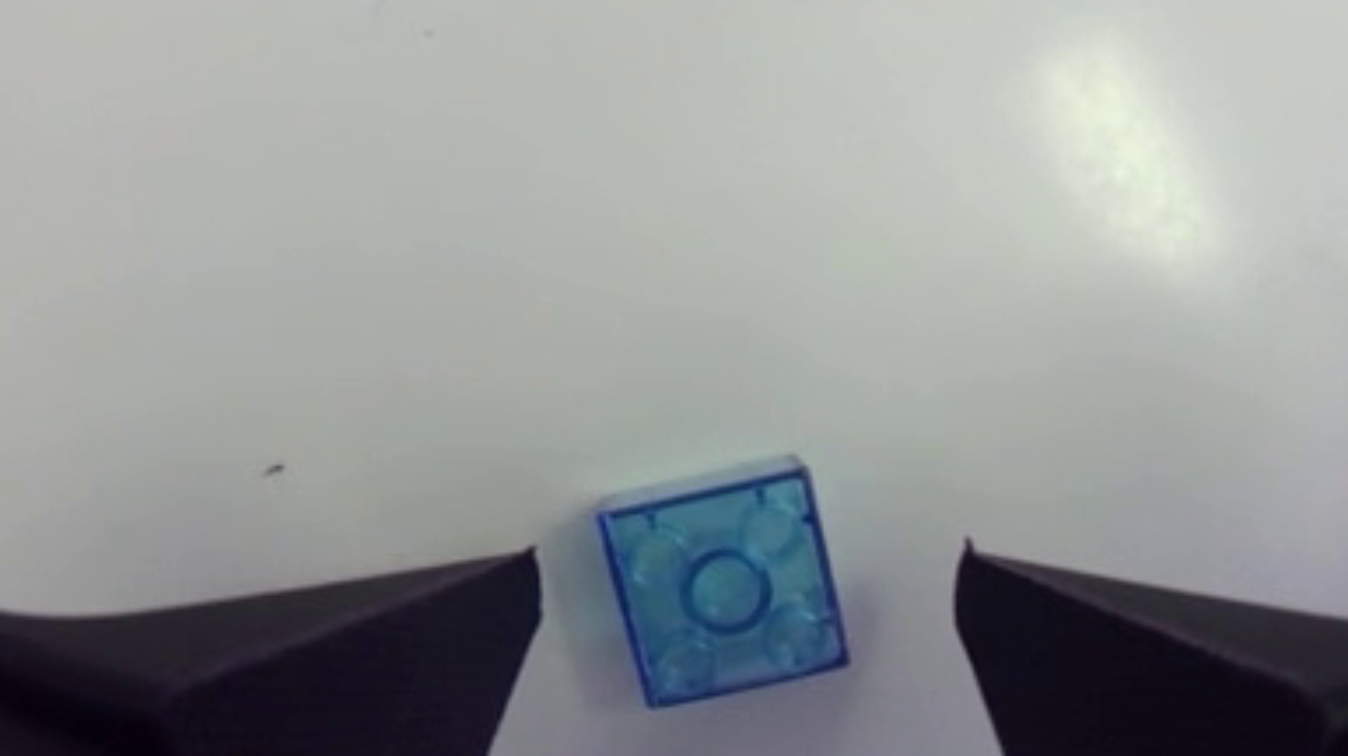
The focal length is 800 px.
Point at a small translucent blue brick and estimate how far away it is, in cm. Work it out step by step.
Pixel: (719, 561)
Edges: (620, 606), (828, 558)
Span in the image = √((828 - 620)² + (606 - 558)²) = 213 px
Real span ≈ 3.1 cm
Depth = focal length × real span / span in the image = 800 × 3.1 / 213 = 11.6 cm
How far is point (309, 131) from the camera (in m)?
0.13
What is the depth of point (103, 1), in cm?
12.5
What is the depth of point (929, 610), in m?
0.13
